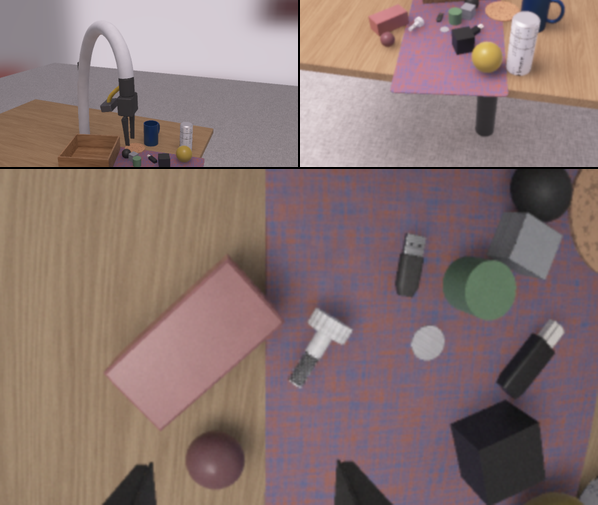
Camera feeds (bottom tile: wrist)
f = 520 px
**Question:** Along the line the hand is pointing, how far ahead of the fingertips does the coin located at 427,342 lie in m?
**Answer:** 0.183 m

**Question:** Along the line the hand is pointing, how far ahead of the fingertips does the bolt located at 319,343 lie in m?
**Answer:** 0.166 m

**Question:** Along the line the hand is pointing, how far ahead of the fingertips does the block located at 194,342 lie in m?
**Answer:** 0.141 m

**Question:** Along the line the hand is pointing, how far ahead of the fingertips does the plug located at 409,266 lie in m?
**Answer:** 0.175 m

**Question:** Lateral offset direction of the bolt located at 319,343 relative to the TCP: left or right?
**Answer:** right

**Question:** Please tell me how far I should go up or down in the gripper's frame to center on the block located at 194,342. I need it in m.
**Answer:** 0.005 m up

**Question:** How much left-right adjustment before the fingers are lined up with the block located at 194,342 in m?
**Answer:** 0.024 m left

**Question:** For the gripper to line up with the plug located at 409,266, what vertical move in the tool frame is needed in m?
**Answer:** 0.041 m up

